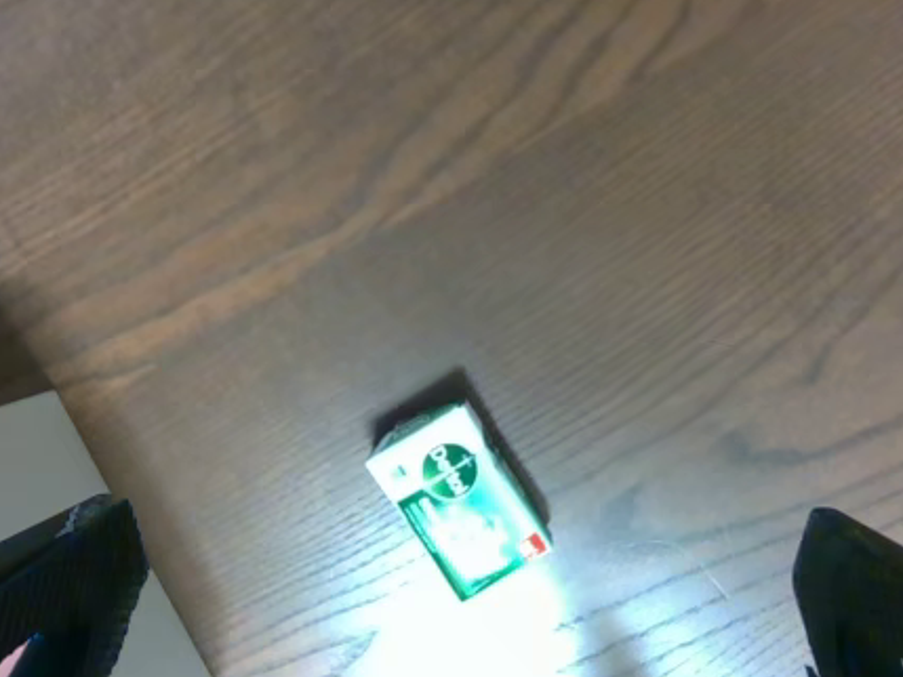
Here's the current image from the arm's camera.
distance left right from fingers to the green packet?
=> I'd say 0.8 cm to the left.
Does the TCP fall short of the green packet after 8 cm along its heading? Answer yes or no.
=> Yes
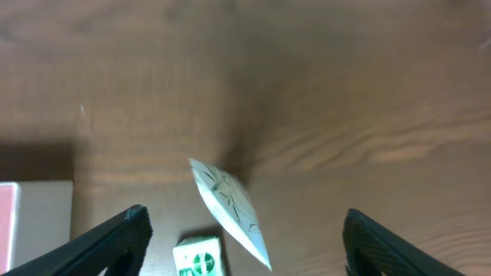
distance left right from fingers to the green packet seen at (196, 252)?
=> I'd say 5.8 cm to the left.
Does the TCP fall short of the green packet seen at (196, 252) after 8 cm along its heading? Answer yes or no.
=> Yes
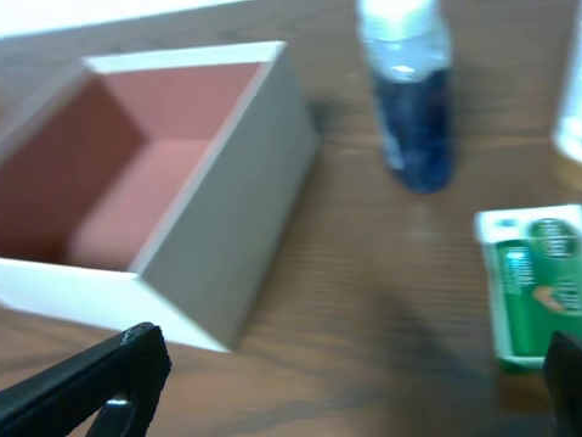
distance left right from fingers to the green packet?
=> I'd say 9.2 cm to the right.
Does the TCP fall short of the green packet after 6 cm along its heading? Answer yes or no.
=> Yes
